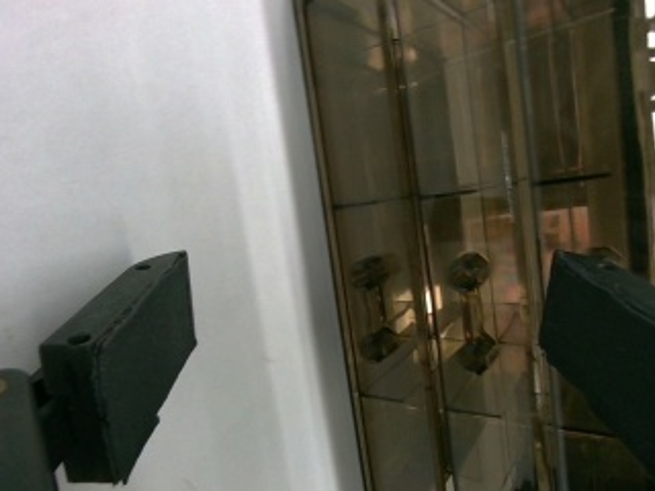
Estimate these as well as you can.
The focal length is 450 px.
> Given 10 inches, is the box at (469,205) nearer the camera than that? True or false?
true
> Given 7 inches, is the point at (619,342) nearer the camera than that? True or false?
true
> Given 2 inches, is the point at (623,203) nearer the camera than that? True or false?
false
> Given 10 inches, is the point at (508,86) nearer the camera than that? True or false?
true
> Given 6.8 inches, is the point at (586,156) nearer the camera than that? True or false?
true
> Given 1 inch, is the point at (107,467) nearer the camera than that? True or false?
false
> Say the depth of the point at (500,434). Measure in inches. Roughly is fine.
Its depth is about 5 inches.
